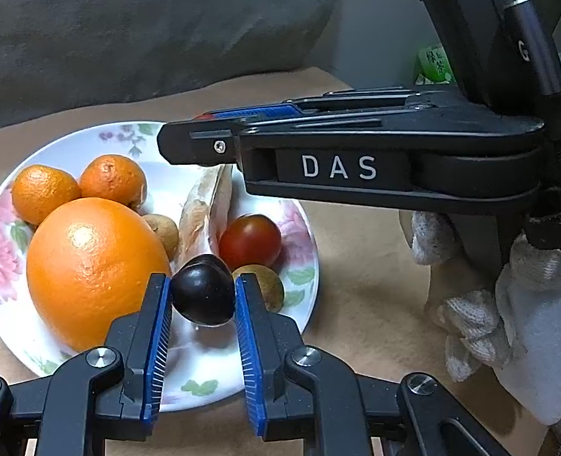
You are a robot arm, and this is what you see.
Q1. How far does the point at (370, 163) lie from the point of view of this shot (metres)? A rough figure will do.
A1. Roughly 0.09 metres from the viewpoint.

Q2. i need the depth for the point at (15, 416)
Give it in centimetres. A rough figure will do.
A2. I'd say 6 centimetres.

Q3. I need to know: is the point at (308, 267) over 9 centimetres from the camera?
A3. yes

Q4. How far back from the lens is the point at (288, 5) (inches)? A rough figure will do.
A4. Looks like 12 inches.

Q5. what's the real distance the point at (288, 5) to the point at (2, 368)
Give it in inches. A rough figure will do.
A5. Estimated: 14 inches.

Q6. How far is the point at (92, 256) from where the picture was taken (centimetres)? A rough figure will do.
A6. That's 13 centimetres.

